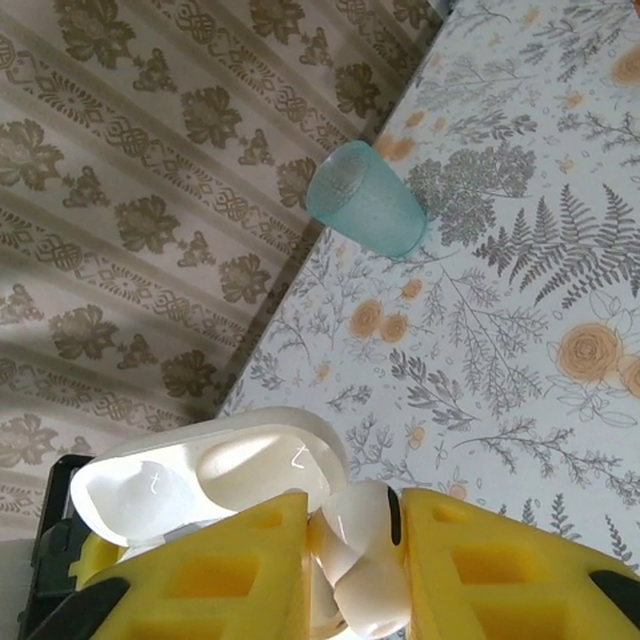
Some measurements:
Any idea how wide the translucent teal cup @ (356,196) is?
A. 6.9 cm
B. 20.6 cm
C. 11.9 cm
D. 35.8 cm
A

What's the range from the camera to the translucent teal cup @ (356,196)?
A. 9.1 cm
B. 42.0 cm
C. 15.2 cm
D. 25.3 cm
B

What is the longest measurement of the translucent teal cup @ (356,196)?
A. 11.1 cm
B. 24.8 cm
C. 16.6 cm
A

